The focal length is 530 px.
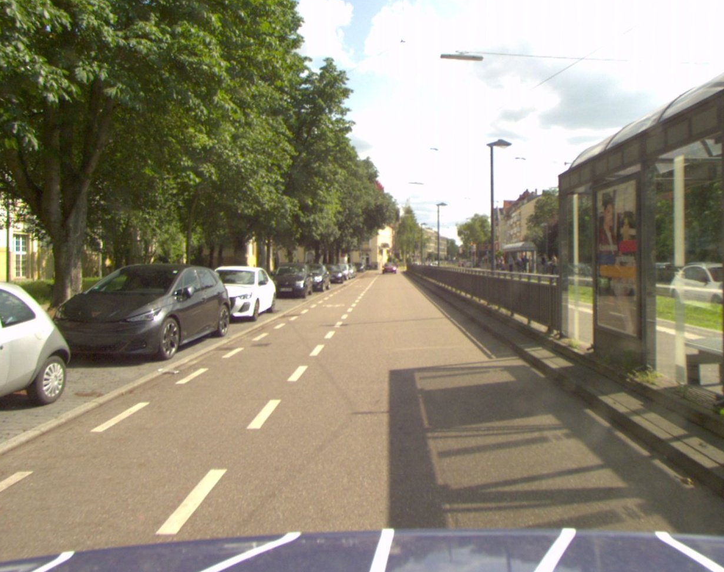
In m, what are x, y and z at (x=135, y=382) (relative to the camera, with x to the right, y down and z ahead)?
(-3.20, 1.36, 7.88)

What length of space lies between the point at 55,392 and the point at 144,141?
11.8 m

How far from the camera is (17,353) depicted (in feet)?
18.4

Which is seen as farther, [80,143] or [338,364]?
[80,143]

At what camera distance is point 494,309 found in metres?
13.7

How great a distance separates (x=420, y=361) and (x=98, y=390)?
4638 millimetres

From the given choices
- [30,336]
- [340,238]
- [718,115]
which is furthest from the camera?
[340,238]

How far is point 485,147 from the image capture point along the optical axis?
561 inches

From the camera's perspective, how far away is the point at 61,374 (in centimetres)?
647

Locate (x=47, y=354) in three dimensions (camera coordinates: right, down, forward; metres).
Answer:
(-3.42, 0.73, 6.08)

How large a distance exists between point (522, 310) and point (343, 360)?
3.83m

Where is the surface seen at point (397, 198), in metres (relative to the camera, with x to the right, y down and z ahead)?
(4.10, -9.70, 58.65)

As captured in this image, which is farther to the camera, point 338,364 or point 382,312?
point 382,312

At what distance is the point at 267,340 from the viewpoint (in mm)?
12005

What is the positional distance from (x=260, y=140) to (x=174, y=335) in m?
12.9

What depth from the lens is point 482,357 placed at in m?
8.79

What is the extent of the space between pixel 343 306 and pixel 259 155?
672cm

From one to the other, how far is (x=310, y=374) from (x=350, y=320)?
7290 mm

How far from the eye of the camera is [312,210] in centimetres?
3538

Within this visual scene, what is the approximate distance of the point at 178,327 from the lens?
9.27m

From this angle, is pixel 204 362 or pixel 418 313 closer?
pixel 204 362

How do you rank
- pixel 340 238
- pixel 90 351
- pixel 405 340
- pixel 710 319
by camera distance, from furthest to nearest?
pixel 340 238 > pixel 710 319 > pixel 405 340 > pixel 90 351

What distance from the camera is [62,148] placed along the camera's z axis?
1302 centimetres
